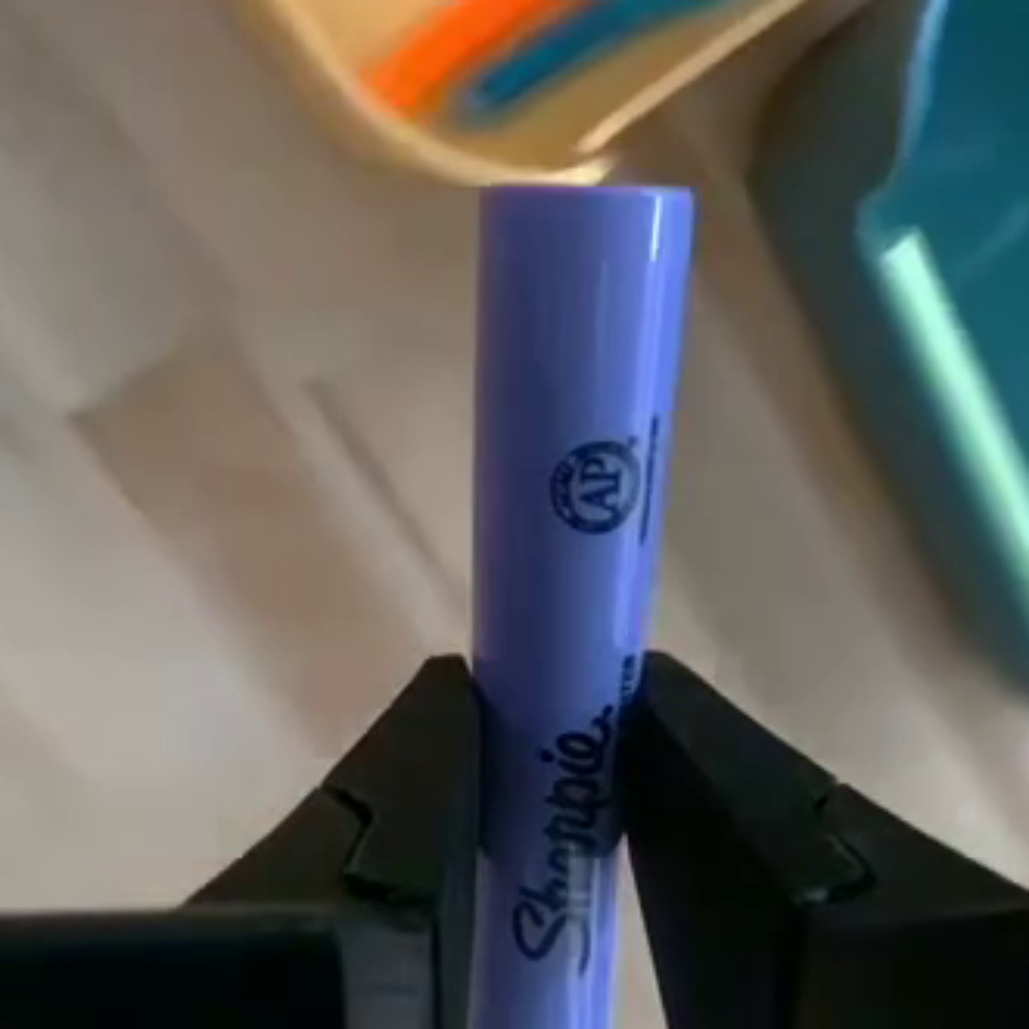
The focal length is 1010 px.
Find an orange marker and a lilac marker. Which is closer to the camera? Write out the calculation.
Orange marker: at (464, 35), depth: about 20.7 cm
Lilac marker: at (582, 244), depth: about 7.9 cm
Compare the depths: 7.9 < 20.7
Closer: lilac marker
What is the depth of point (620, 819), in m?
0.095
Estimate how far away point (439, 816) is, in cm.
7.0
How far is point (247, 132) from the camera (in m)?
0.208
